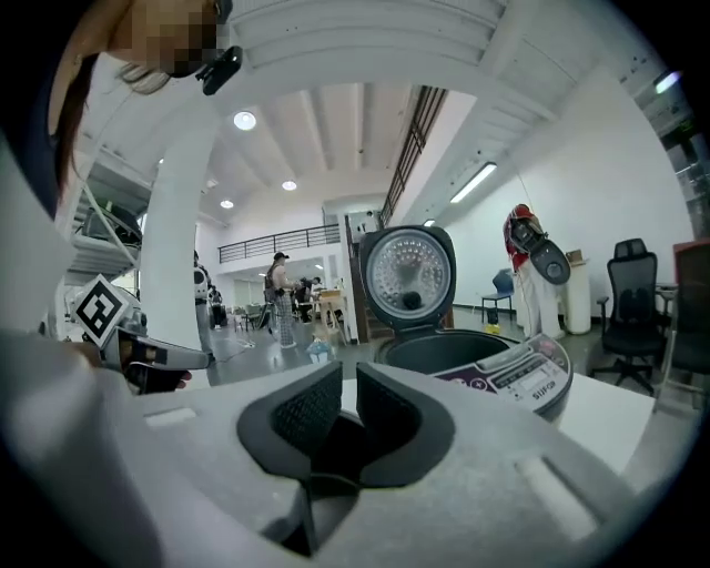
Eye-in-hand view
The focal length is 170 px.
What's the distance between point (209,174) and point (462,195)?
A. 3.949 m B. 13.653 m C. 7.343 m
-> C
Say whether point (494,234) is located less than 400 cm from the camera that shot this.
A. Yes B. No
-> A
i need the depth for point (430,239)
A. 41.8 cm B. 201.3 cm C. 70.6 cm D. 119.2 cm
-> A
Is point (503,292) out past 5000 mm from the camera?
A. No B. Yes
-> A
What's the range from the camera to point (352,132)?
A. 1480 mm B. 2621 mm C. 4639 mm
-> C
